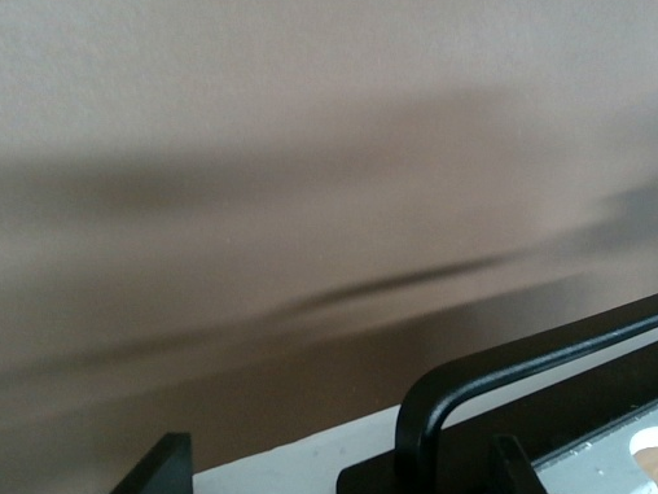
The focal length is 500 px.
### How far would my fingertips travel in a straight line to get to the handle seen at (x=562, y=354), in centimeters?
7.8cm

